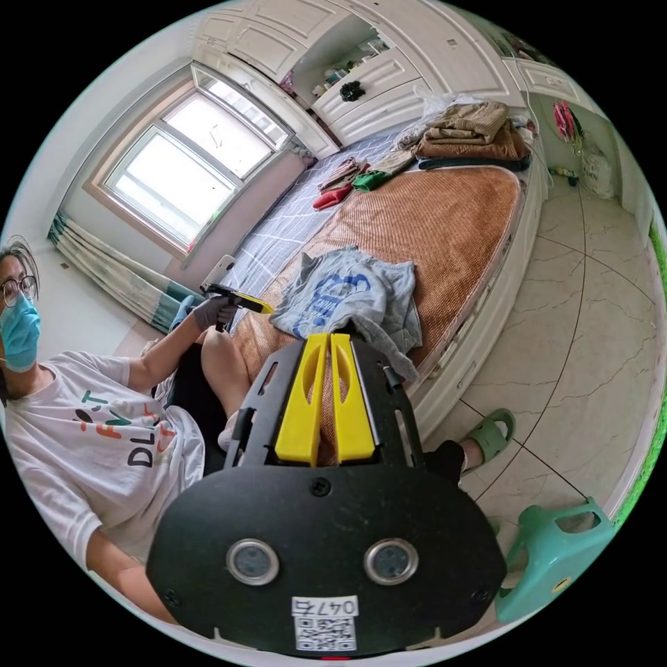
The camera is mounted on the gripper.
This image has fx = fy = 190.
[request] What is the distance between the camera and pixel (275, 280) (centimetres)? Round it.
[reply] ~84 centimetres
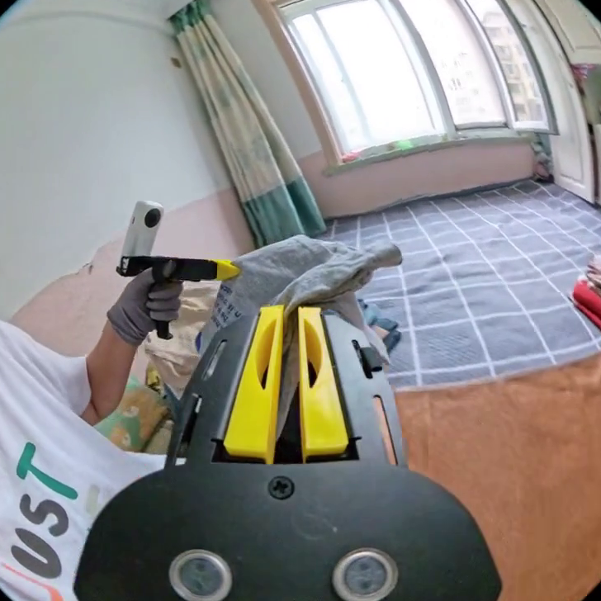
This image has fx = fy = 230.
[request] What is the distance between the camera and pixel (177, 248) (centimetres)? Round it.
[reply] ~129 centimetres
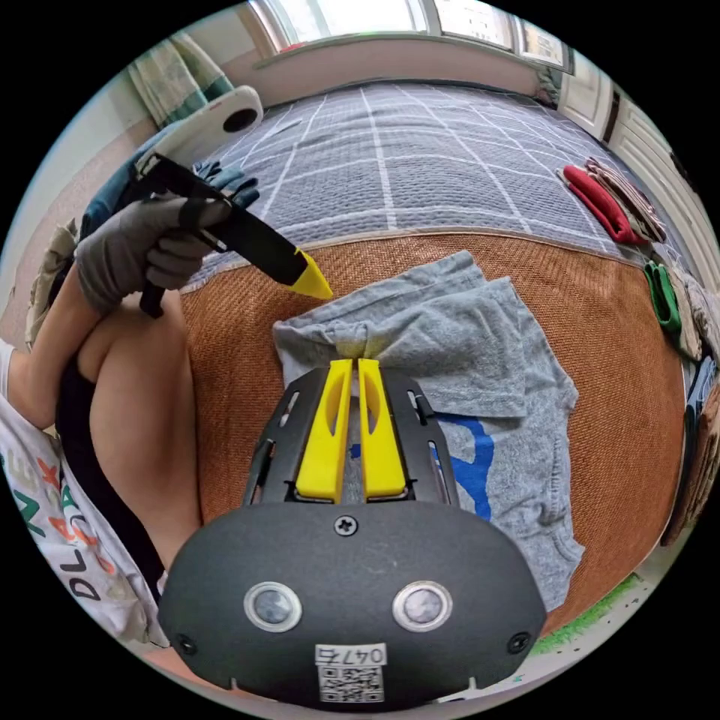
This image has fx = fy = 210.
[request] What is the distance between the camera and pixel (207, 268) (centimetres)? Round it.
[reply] ~29 centimetres
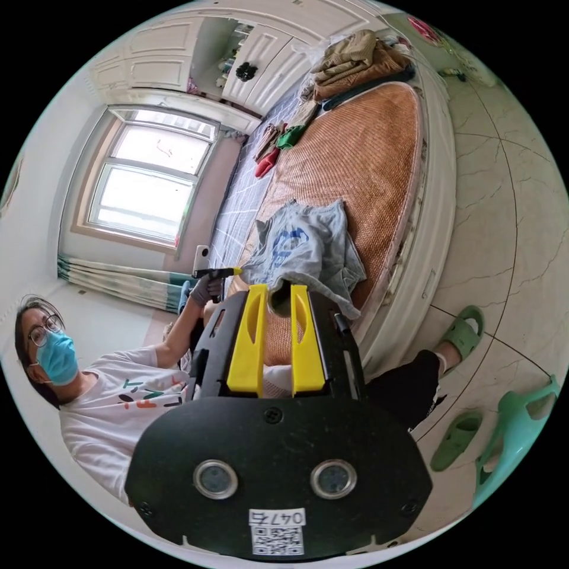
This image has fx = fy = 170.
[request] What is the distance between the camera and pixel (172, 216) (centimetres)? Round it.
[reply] ~213 centimetres
